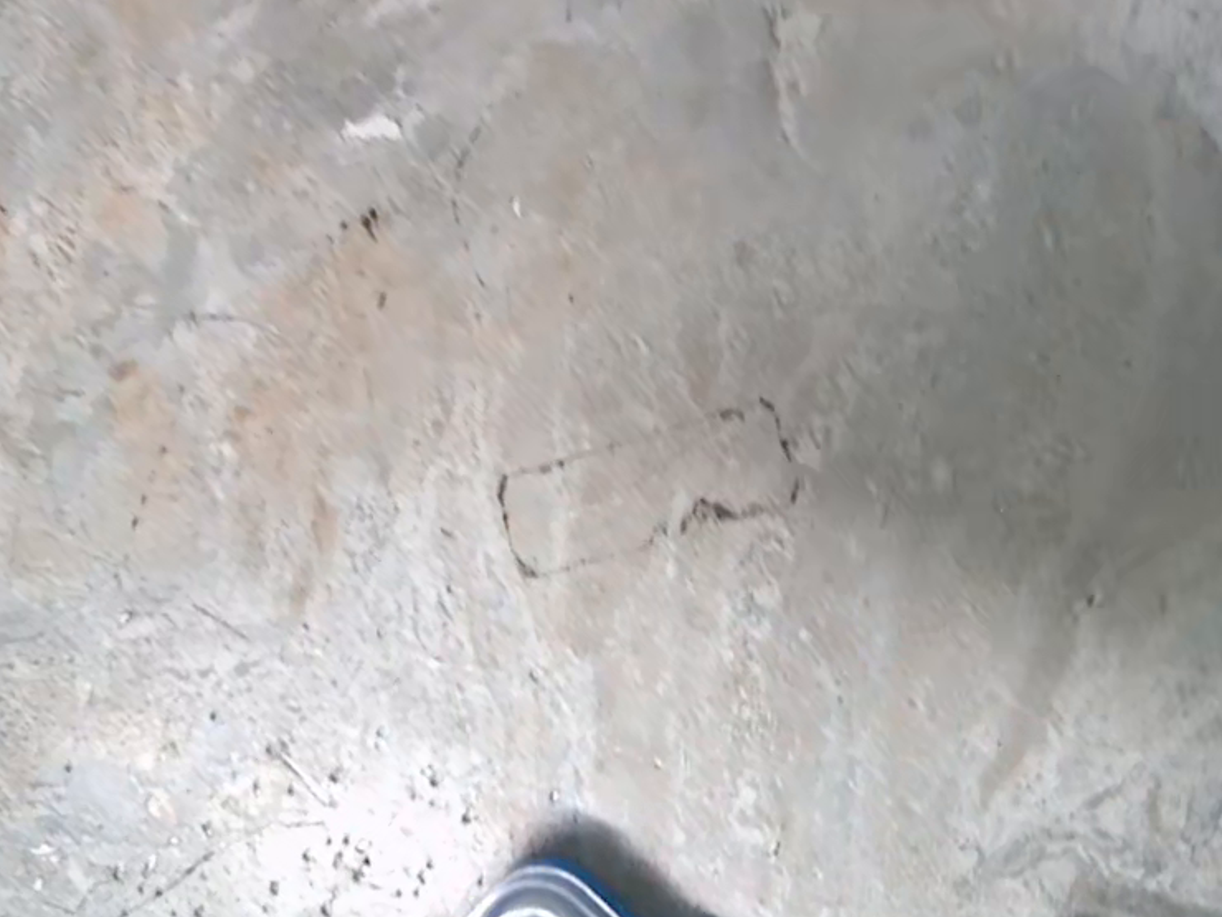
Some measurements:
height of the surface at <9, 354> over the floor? 0.0cm
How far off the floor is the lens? 20.6cm
